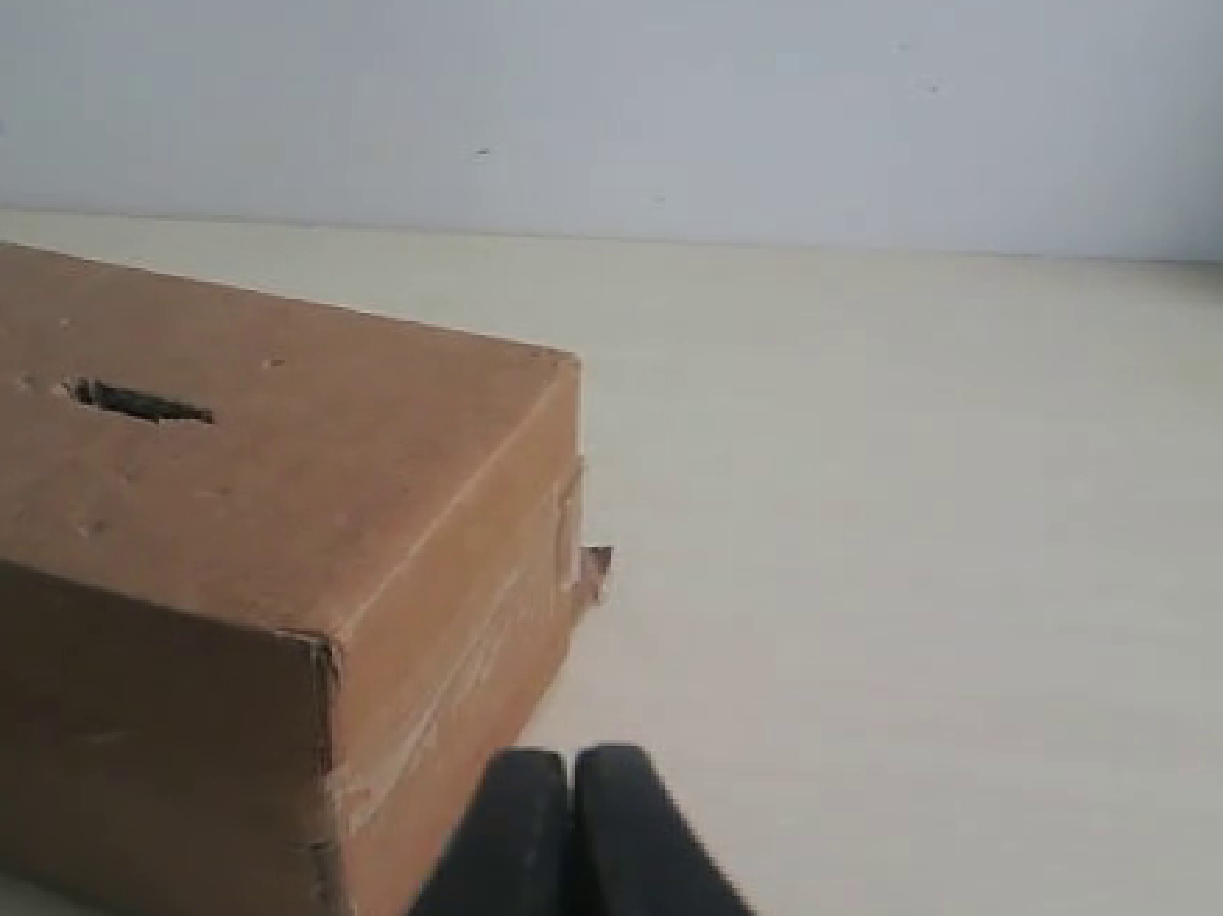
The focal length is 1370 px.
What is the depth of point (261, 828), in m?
0.302
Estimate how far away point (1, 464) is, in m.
0.322
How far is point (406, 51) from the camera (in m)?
0.662
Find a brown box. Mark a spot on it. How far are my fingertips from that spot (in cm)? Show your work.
Where the fingertips would meet: pixel (565, 852), depth ≈ 12.0 cm
Brown box: pixel (152, 590), depth ≈ 28.2 cm
Forward = object depth - fingertip depth = 28.2 - 12.0 = 16.2 cm
Right of the fingertips ≈ -8.2 cm
Down from the fingertips ≈ -0.8 cm
Total distance = sqrt(forward^2 + right^2 + down^2) = sqrt(16.2^2 + (-8.2)^2 + (-0.8)^2) = 18.2 cm
